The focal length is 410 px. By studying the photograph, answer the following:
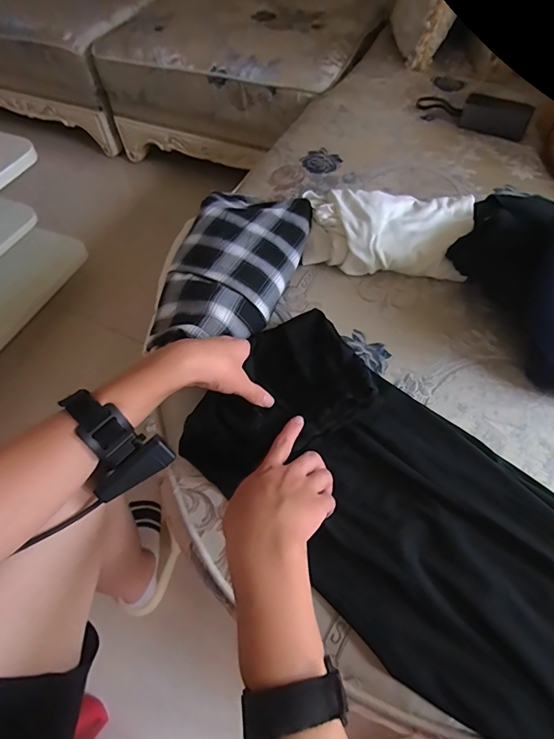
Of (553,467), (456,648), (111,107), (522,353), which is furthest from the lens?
(111,107)

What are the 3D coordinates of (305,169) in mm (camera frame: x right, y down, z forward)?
(55, -382, 791)

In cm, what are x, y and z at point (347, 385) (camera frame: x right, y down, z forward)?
(7.8, 1.7, 45.7)

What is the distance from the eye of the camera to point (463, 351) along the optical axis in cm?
54.4

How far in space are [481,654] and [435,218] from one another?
21.81 inches

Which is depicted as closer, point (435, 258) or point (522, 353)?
point (522, 353)

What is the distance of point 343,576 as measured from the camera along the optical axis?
1.350 ft

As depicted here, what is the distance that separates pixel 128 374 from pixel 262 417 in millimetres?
151

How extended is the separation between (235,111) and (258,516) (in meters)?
1.197

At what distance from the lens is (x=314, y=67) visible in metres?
1.074

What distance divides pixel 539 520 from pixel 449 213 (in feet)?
1.467

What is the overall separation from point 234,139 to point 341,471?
3.747 ft

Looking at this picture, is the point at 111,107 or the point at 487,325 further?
the point at 111,107

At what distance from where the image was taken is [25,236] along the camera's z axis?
3.114 feet

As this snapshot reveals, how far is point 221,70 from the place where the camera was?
1.097 metres

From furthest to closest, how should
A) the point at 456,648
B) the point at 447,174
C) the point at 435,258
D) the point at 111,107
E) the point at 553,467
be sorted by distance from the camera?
the point at 111,107
the point at 447,174
the point at 435,258
the point at 553,467
the point at 456,648

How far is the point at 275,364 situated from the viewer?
0.489m

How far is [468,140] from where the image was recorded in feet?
2.722

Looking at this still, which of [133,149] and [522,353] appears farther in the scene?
[133,149]

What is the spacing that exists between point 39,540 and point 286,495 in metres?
0.206

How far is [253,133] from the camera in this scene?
1.213m

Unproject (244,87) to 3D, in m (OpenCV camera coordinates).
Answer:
(-0.087, -0.748, 1.101)

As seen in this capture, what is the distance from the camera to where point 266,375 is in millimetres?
486
